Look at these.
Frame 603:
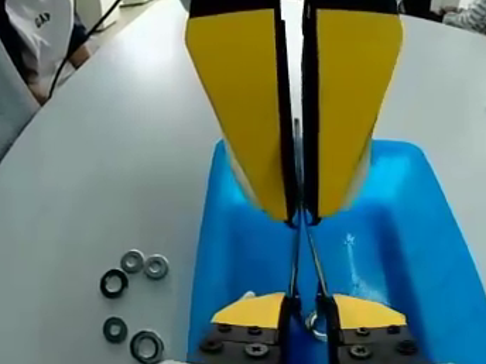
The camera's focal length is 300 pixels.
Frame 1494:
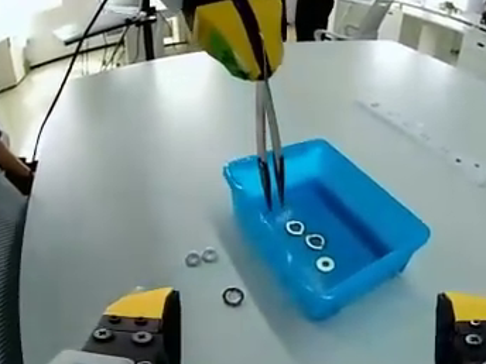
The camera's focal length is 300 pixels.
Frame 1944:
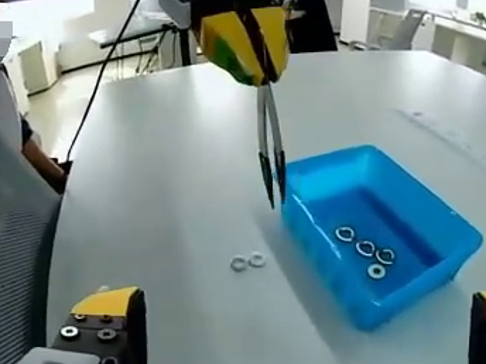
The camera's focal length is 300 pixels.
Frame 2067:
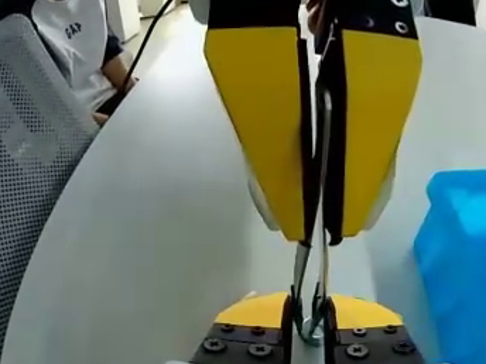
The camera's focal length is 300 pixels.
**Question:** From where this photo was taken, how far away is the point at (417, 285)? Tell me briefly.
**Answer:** Roughly 135 mm.

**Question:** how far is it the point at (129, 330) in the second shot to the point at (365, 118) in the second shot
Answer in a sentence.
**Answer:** That's roughly 471 mm.

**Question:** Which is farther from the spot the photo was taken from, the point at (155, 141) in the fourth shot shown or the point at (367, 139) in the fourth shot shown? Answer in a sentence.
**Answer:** It's the point at (155, 141) in the fourth shot shown.

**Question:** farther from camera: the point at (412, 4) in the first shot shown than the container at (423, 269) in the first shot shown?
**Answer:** yes

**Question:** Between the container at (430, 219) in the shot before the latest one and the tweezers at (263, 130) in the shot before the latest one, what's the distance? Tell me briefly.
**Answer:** approx 181 mm

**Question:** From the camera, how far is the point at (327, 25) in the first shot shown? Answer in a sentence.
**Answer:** It's 56 mm away.

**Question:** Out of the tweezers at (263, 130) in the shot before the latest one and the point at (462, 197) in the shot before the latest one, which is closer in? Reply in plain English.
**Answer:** Closer: the tweezers at (263, 130) in the shot before the latest one

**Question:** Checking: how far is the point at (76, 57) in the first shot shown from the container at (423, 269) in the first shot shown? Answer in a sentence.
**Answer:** I'd say 975 mm.

